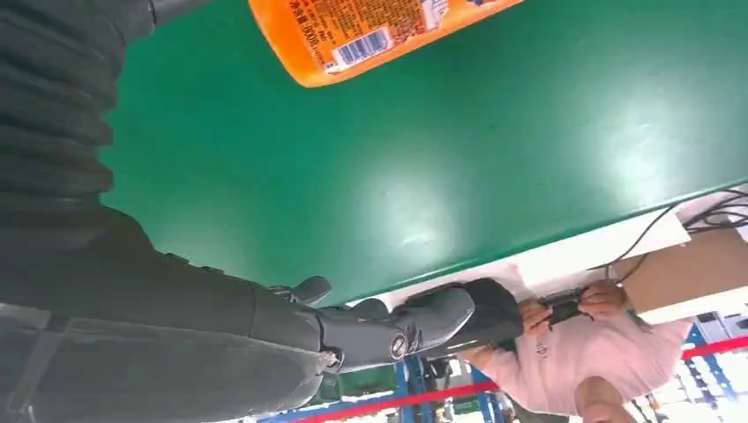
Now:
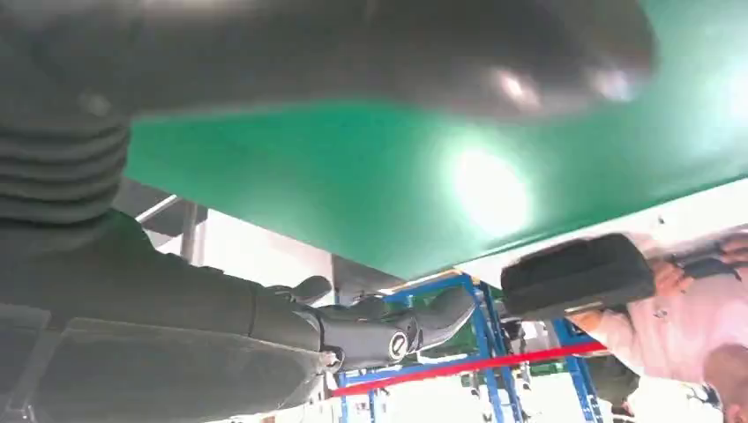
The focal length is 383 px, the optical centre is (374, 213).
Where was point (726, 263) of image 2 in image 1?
[583, 306]
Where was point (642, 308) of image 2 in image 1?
[526, 345]
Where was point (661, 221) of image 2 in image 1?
[520, 268]
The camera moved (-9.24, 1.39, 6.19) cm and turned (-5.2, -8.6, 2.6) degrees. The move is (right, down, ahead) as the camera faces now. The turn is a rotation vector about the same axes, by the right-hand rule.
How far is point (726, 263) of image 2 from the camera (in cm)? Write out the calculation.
Same point in image 1: (583, 306)
Lens distortion: small
Without the rotation = (583, 306) rotated by (5.2, 8.6, -2.6) degrees = (664, 266)
Parallax in x = 664 − 726 = -62 px
Pixels from centre = 664 − 374 = 290 px
Depth = (focal length × move right − pixels from centre × move ahead) ÷ parallax = (383 × (-9.24) − 290 × 6.19) ÷ (-62) = (-3538.92 − 1795.1) ÷ (-62) = -5334.02 ÷ (-62) = 86.0 cm
